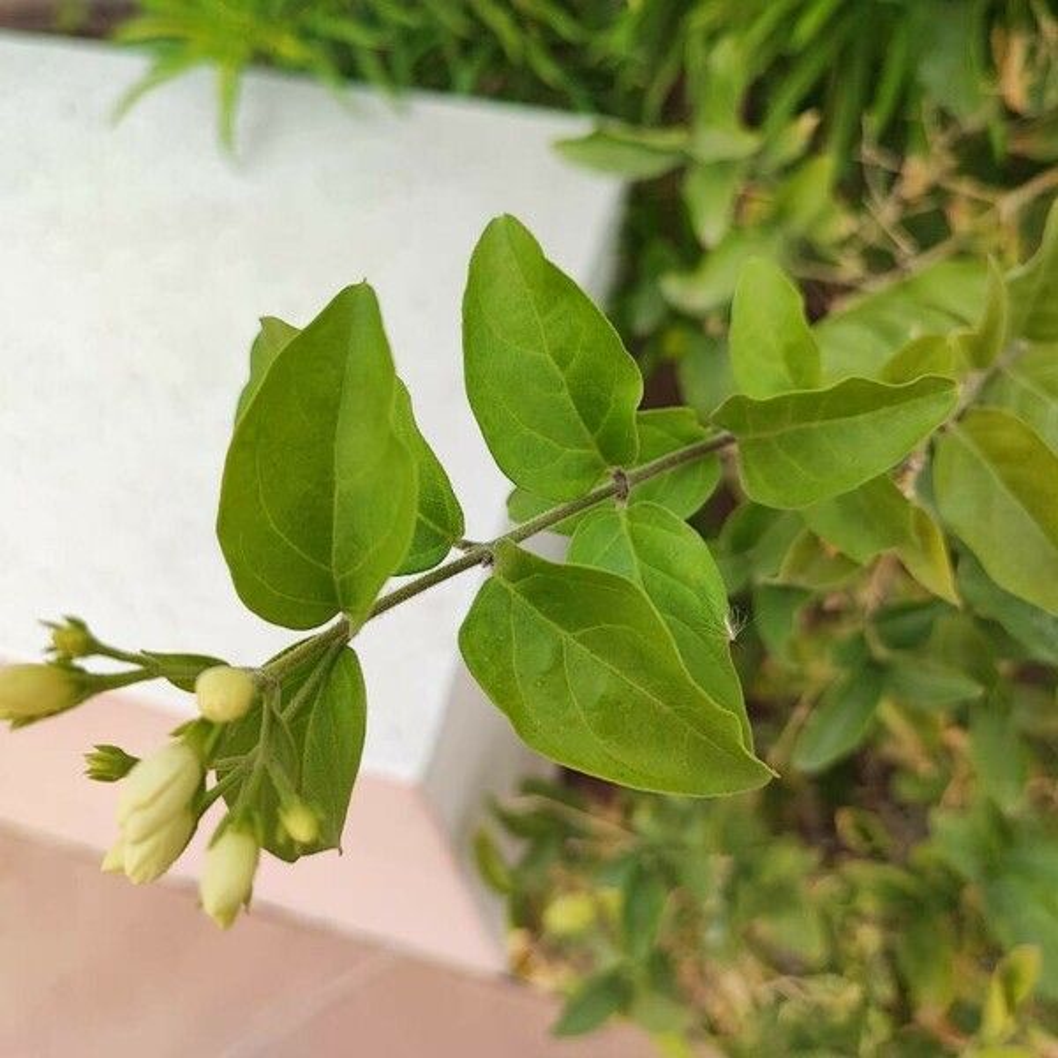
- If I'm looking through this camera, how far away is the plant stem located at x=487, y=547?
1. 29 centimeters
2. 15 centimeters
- 1
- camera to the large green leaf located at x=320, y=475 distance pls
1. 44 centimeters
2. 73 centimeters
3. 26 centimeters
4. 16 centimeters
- 3
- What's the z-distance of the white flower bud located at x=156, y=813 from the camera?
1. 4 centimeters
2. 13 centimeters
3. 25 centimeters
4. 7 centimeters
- 3
